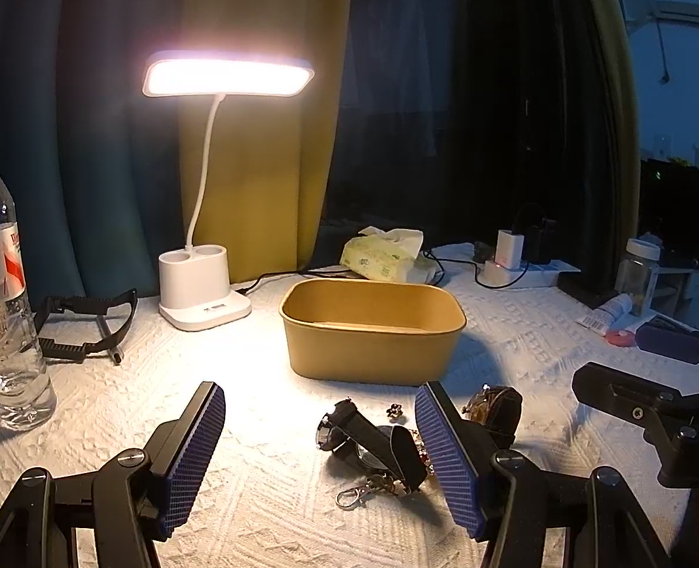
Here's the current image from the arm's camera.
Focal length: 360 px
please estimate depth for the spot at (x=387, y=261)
Roughly 49.5 centimeters from the viewpoint.
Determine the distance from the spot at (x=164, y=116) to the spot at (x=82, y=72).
Best guess: 13.7 centimeters.
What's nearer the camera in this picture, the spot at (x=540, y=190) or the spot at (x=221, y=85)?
The spot at (x=221, y=85), it seems.
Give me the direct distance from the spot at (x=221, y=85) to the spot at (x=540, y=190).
Best guess: 104.5 centimeters.
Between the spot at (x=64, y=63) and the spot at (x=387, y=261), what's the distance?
~51.6 centimeters
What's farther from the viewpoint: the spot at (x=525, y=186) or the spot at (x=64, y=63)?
Looks like the spot at (x=525, y=186).
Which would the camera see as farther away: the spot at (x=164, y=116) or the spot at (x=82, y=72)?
That's the spot at (x=164, y=116).
